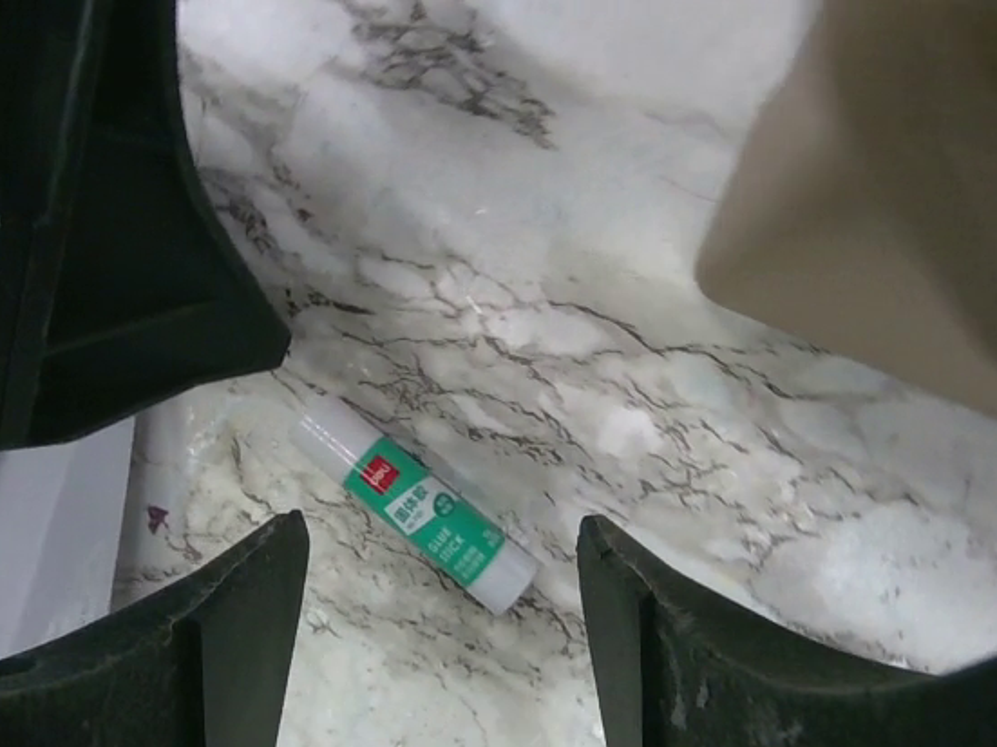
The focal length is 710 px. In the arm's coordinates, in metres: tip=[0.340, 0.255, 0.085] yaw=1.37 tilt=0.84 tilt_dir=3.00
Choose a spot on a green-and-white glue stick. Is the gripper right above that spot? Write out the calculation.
Green-and-white glue stick: at (342, 444)
Spot straight below the gripper: (462, 501)
Gap right in the image ≈ -0.034 m
Gap up in the image ≈ 0.017 m
Image right, in the arm's axes = (cos(yaw), sin(yaw)) = (cos(1.37), sin(1.37)) = (0.199, 0.980)
Image up, in the arm's axes = (-sin(yaw), cos(yaw)) = (-0.980, 0.199)
Move = gap right × image right + gap up × image up = -0.034 × (0.199, 0.980) + 0.017 × (-0.980, 0.199) = (-0.023, -0.030) m
Target = tip + move = (0.340, 0.255) + (-0.023, -0.030) = (0.317, 0.225) m
Length of the move = √((-0.023)² + (-0.030)²) = 0.038 m
Lined up (within 0.02 m)? 0.038 ≥ 0.02, so no
